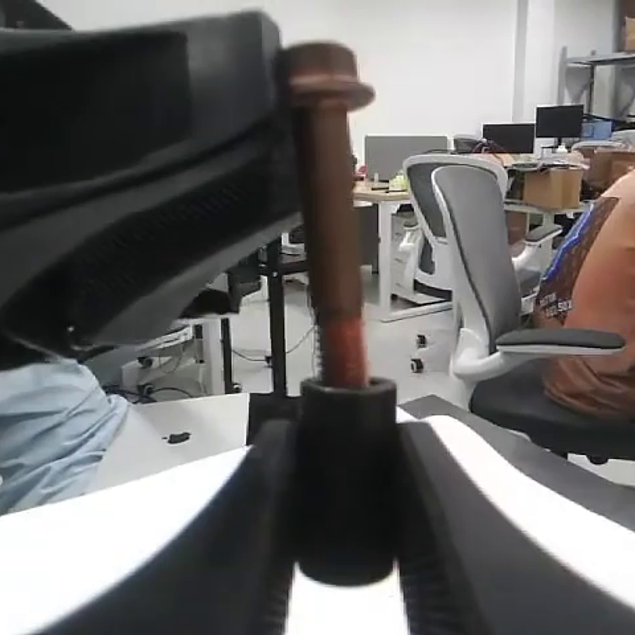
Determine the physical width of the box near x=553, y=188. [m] 0.27 m
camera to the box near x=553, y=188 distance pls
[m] 3.30 m
